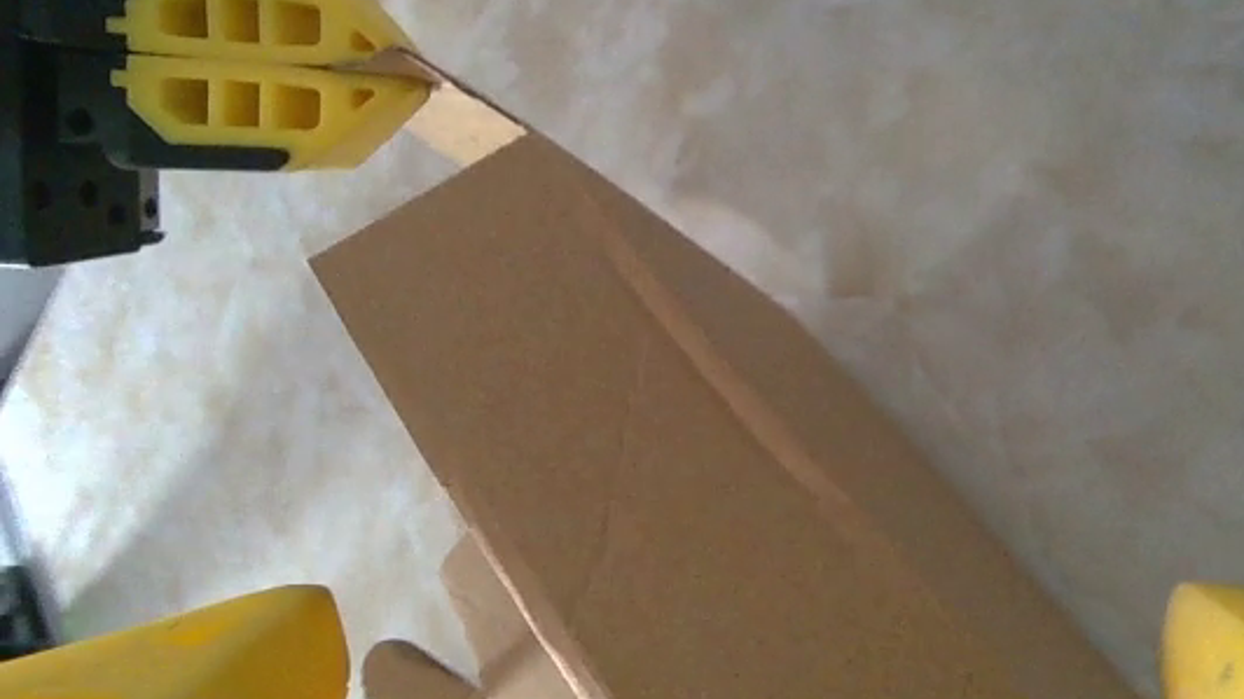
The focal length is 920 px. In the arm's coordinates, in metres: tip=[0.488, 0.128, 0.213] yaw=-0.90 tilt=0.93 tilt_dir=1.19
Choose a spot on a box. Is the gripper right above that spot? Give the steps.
Box: pixel (791, 644)
Going straight down, the gripper lands at: (927, 620)
Offset right in the image ≈ -0.017 m
Offset up in the image ≈ -0.003 m
Image right, in the arm's axes = (cos(yaw), sin(yaw)) = (cos(-0.90), sin(-0.90)) = (0.622, -0.783)
Image up, in the arm's axes = (-sin(yaw), cos(yaw)) = (0.783, 0.622)
Move = offset right * image right + offset up * image up = -0.017 * (0.622, -0.783) + (-0.003) * (0.783, 0.622) = (-0.013, 0.011) m
New position = tip + move = (0.488, 0.128) + (-0.013, 0.011) = (0.475, 0.139) m
Length of the move = sqrt((-0.013)^2 + 0.011^2) = 0.017 m
Lined up (within 0.02 m)? 0.017 < 0.02, so yes
